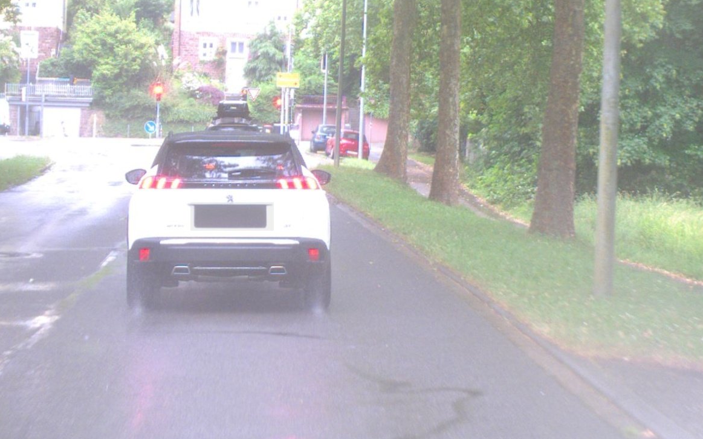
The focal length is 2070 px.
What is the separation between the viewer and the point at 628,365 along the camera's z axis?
13.9 metres

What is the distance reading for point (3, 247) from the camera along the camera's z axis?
16911mm

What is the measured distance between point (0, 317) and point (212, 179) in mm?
2061

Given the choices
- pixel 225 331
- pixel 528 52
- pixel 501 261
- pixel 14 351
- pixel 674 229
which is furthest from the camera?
pixel 528 52

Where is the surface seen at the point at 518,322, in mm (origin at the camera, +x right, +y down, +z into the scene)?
(1369, 842, 17069)

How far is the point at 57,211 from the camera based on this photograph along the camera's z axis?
55.0ft

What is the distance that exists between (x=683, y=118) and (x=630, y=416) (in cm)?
5577

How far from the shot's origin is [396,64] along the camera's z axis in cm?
6311

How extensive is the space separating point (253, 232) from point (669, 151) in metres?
51.2

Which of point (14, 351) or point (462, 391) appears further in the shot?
point (14, 351)

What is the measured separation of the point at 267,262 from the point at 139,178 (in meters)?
2.76

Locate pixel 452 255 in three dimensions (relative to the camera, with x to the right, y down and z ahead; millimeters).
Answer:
(1212, 430, 24887)

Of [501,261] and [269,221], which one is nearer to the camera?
[269,221]

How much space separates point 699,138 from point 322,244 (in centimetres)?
5410

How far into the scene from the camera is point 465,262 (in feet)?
76.4

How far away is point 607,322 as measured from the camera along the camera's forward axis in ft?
50.7

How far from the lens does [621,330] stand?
49.7 ft

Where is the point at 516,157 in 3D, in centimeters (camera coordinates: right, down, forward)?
(608, -228, 7634)

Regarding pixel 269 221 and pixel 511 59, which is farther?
pixel 511 59

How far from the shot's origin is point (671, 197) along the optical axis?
62.0 m

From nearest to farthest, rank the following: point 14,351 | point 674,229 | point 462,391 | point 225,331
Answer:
point 462,391
point 14,351
point 225,331
point 674,229

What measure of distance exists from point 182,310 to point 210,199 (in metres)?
0.96

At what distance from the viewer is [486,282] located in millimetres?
20910
